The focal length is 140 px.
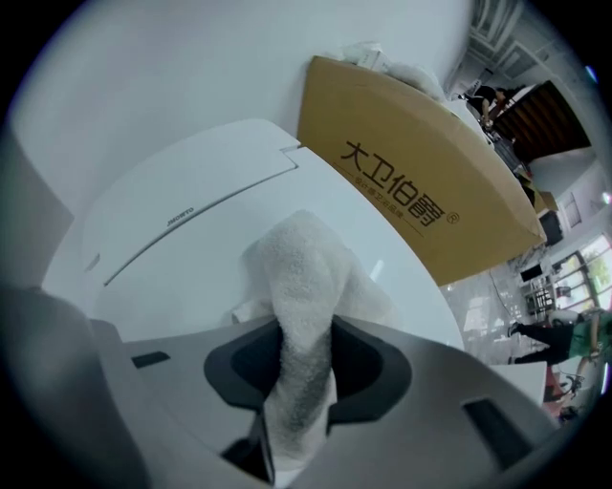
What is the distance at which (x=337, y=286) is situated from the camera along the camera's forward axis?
0.109 metres

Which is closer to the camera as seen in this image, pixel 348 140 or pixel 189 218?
pixel 189 218

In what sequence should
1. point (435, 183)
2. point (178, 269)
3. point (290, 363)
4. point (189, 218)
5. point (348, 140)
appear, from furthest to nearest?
point (348, 140) → point (435, 183) → point (189, 218) → point (178, 269) → point (290, 363)

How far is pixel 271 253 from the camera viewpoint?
11.4 centimetres

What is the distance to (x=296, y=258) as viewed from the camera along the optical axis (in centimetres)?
10.8

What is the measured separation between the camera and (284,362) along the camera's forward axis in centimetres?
8.4

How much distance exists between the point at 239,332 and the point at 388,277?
0.154 metres

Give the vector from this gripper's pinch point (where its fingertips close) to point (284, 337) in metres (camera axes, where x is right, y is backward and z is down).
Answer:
(-0.009, 0.020, 0.010)

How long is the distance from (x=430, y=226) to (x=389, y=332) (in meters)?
0.425

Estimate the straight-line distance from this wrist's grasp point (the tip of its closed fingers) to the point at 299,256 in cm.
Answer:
4.4

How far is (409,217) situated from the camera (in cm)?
37.6

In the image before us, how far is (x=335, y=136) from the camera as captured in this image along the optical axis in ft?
1.248

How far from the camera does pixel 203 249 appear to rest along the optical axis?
121 mm

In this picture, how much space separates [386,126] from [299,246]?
0.387 metres

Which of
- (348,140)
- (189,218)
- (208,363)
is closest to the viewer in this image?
(208,363)

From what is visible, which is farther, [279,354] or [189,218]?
[189,218]

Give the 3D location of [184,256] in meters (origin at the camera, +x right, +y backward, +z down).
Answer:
(-0.120, -0.114, 0.012)

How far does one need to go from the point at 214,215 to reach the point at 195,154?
132 mm

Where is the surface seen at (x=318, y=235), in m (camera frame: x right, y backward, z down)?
(0.008, -0.117, -0.007)

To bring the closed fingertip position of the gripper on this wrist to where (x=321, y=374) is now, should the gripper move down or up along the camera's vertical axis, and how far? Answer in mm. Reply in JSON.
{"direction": "down", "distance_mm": 42}

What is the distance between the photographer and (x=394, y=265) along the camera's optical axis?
0.518ft

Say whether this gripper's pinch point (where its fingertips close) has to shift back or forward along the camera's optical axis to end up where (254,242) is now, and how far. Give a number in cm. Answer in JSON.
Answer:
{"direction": "forward", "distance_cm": 3.0}

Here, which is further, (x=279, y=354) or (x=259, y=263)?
(x=259, y=263)

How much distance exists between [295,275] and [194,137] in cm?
29.9

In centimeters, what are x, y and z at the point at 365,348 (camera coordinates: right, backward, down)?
(2.9, -6.1, 5.3)

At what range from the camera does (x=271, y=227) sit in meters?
0.147
